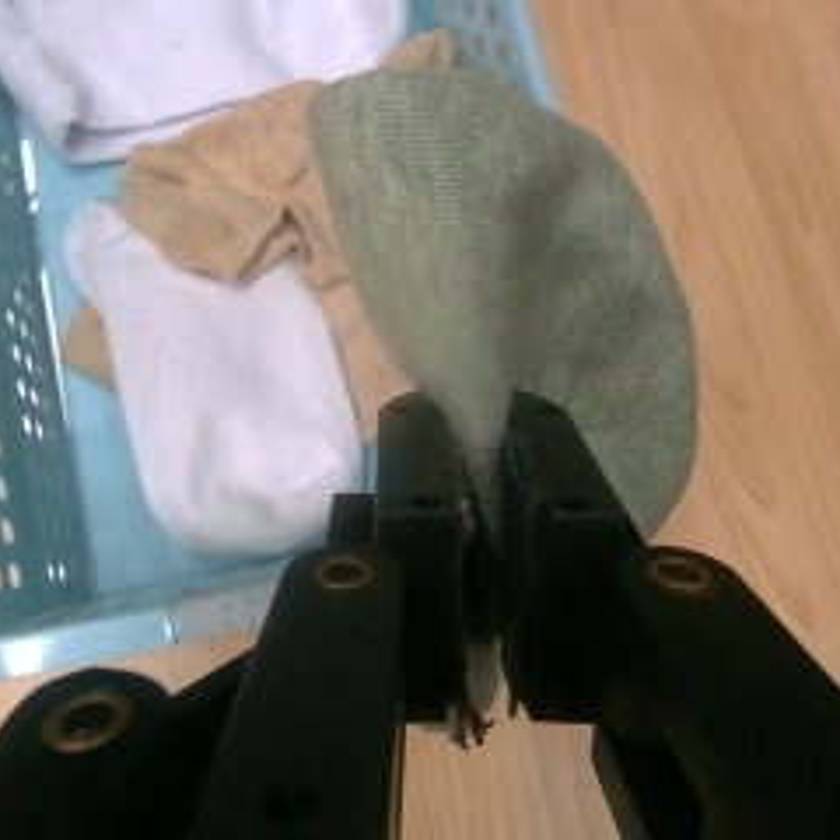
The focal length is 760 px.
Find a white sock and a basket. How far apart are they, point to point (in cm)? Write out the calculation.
White sock: at (239, 421), depth ~ 26.8 cm
Basket: at (43, 582), depth ~ 26.4 cm
Difference across the image ~ 8.8 cm
Depth difference = 26.8 - 26.4 = 0.4 cm
Total distance = sqrt(difference across the image**2 + depth difference**2) = sqrt(8.8**2 + 0.4**2) = 8.8 cm
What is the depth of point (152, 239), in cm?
27.8
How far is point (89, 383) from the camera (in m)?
0.286
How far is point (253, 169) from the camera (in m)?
0.296
